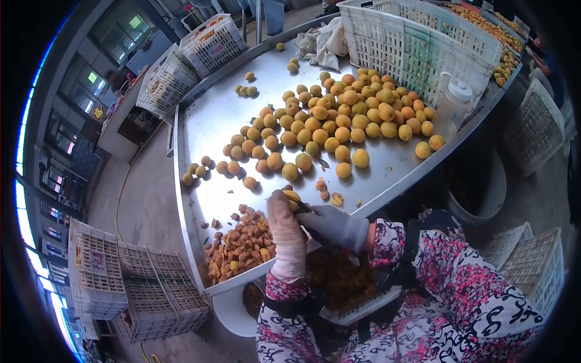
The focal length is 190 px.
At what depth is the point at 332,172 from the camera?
486mm

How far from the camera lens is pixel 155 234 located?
3.511 ft

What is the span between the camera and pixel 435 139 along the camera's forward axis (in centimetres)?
37.9

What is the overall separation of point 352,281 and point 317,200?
32.5cm

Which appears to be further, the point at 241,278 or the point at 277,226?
the point at 241,278

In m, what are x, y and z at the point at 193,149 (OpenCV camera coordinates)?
(-0.456, -0.138, 0.685)

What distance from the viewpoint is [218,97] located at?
77.3 cm

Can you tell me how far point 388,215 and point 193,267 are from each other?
0.632 m

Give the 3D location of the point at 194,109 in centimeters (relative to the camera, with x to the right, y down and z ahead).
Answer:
(-56.0, -38.9, 81.3)

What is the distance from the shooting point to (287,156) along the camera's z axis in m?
0.553

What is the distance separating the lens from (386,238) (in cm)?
24.3

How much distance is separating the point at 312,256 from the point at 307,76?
701 millimetres

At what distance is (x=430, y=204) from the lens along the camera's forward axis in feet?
1.792

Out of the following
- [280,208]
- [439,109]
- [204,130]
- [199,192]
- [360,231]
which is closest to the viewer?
[360,231]

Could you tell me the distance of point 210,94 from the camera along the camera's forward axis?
0.822 meters

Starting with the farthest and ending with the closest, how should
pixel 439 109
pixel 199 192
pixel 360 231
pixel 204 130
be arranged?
1. pixel 204 130
2. pixel 199 192
3. pixel 439 109
4. pixel 360 231

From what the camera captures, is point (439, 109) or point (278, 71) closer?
point (439, 109)

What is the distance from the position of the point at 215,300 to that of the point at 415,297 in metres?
0.660

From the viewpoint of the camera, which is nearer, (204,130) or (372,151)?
(372,151)

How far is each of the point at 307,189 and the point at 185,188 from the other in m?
0.453

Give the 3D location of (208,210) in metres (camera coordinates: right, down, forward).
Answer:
(-0.304, 0.093, 0.554)

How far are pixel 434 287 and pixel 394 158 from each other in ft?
1.092

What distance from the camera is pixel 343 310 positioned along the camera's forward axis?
0.528 metres
